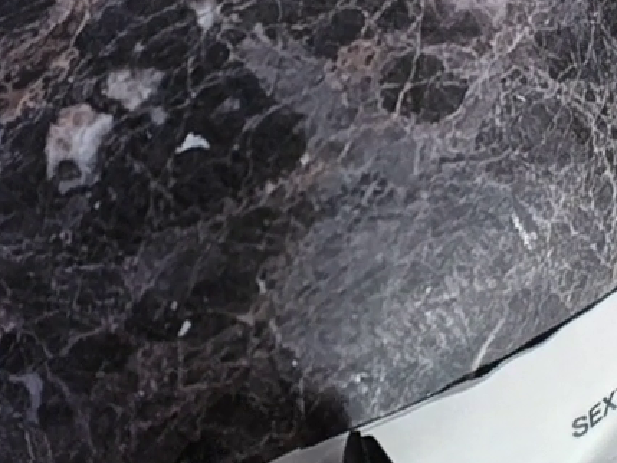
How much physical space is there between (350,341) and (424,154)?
41 mm

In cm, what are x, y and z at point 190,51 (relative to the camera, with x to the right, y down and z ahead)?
(-2.2, -3.4, 8.6)

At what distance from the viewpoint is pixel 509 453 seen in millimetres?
114

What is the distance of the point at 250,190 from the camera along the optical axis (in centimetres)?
9.2

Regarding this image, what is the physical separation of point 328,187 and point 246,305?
28 millimetres

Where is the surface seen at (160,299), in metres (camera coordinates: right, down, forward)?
(-0.028, 0.013, 0.091)

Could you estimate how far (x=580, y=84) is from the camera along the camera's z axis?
0.346 ft

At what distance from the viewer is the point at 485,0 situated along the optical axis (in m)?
0.098

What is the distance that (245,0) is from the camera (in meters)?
0.087

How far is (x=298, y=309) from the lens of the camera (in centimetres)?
9.7

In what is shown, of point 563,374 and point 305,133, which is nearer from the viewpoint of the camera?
point 305,133

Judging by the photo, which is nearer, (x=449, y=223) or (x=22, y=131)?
(x=22, y=131)

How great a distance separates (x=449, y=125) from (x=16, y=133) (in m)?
0.087

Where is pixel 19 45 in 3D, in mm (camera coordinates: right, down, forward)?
(-55, -35, 79)

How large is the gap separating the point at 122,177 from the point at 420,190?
59 mm

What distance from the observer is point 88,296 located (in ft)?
0.288

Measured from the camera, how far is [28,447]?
0.088m

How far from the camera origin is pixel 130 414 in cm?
9.2

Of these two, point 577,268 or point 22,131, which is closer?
point 22,131

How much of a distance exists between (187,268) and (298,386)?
3.3 cm

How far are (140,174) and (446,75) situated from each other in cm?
6.5
